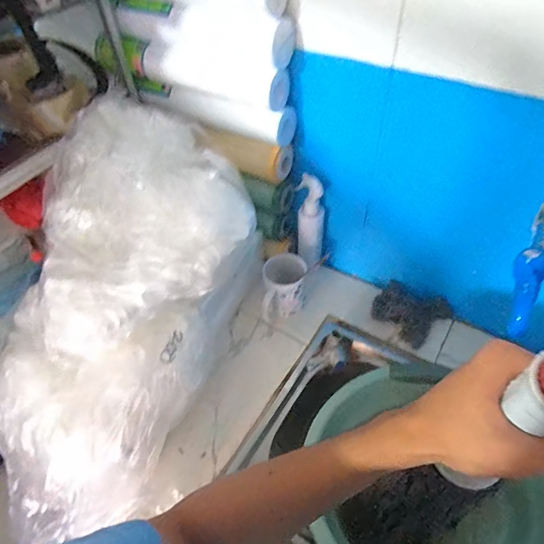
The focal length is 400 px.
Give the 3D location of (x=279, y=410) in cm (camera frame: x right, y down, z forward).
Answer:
(1.4, 23.8, 68.8)

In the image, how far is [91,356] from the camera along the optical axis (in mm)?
567

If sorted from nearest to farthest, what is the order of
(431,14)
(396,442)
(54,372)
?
1. (396,442)
2. (431,14)
3. (54,372)

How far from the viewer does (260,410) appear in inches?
26.88

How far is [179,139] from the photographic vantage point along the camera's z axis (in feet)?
2.065

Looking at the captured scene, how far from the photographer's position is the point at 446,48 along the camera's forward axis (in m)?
0.517

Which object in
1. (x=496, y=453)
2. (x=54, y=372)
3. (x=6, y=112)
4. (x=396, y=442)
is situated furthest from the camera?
(x=6, y=112)

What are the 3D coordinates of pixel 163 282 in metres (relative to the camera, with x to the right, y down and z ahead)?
(-0.139, 0.014, 0.527)

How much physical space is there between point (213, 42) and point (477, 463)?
2.192 ft

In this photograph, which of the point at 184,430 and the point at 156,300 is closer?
the point at 156,300

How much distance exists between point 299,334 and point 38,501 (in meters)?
0.468

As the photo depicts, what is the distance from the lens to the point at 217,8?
0.616 m

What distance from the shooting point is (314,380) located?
0.735 m

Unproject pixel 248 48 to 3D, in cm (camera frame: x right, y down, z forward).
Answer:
(-3.8, -36.2, 67.1)

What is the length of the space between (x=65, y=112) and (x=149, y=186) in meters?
0.267

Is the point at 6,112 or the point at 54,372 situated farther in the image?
the point at 6,112

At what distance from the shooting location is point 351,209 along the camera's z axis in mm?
751

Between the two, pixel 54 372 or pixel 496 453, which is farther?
pixel 54 372

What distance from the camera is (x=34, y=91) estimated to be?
618 mm

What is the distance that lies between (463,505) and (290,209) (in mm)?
553

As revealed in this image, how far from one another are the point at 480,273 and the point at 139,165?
570mm

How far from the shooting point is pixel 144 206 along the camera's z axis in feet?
1.740

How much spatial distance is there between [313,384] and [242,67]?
56.6 cm
